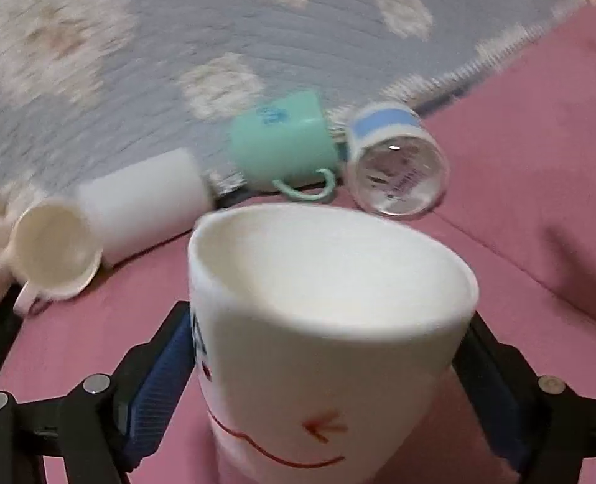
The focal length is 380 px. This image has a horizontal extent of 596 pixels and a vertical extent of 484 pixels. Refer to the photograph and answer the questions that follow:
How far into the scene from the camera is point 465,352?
97 mm

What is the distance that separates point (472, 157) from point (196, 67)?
0.32m

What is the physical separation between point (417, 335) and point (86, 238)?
296mm

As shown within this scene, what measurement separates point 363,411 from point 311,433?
15 mm

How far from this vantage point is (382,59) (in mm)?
463

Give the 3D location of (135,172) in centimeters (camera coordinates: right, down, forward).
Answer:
(-14.1, -5.7, 30.5)

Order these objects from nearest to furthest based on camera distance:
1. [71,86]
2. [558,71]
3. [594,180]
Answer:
1. [594,180]
2. [71,86]
3. [558,71]

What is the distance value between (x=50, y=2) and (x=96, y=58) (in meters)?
0.11

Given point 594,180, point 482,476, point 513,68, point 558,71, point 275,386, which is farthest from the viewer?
point 513,68

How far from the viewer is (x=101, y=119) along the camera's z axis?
0.39m

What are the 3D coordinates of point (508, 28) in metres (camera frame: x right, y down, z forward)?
(0.363, -0.363, 0.512)

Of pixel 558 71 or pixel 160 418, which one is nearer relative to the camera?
pixel 160 418

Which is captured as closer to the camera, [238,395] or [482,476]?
[238,395]

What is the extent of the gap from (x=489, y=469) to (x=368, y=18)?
1.703 feet

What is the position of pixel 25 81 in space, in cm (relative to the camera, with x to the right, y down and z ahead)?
(-33.2, -18.1, 34.4)

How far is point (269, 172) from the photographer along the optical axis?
1.091ft

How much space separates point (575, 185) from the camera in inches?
9.76

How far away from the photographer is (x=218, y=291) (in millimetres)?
78

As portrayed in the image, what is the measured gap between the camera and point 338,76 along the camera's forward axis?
1.483ft

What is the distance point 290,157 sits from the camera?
32.3 centimetres

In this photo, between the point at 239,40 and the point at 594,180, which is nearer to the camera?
the point at 594,180

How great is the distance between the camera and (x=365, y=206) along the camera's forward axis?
12.27 inches
